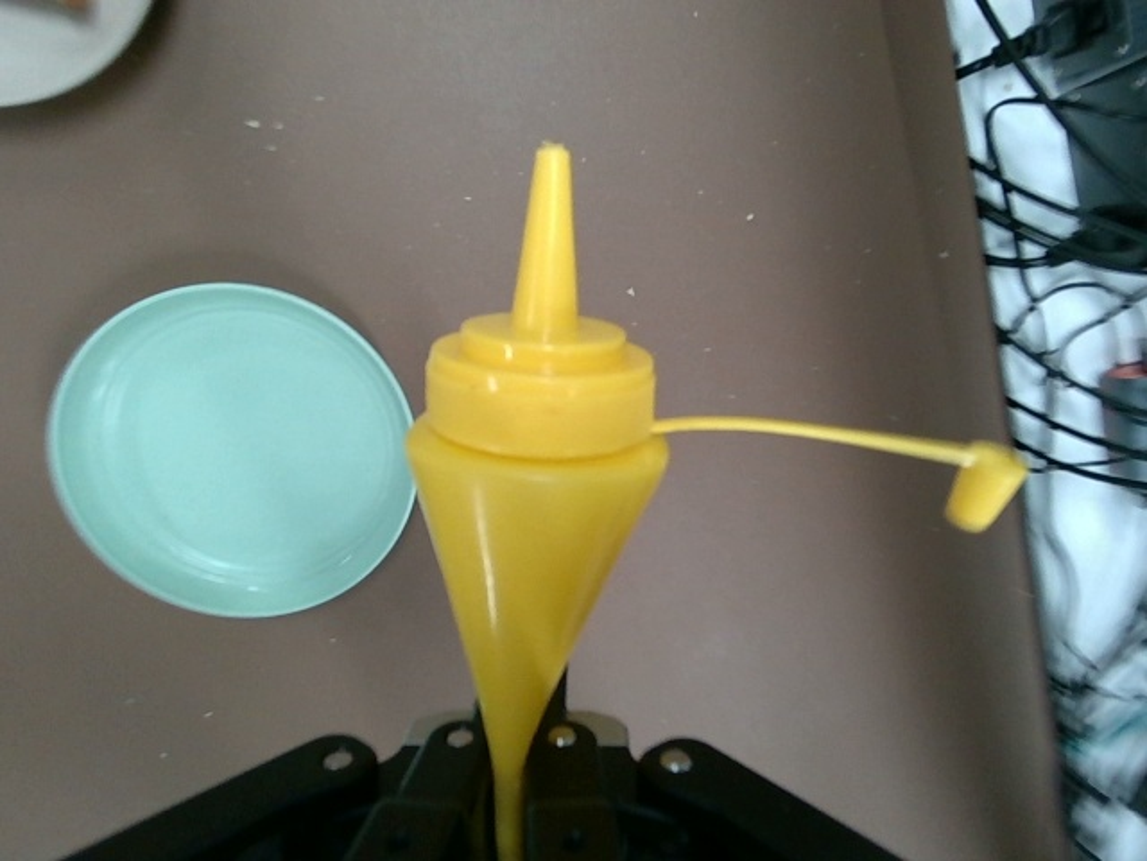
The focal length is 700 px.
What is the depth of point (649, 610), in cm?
49.1
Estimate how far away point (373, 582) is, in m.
0.454
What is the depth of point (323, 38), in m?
0.372
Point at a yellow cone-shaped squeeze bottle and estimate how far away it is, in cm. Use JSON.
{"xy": [534, 452], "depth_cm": 10.4}
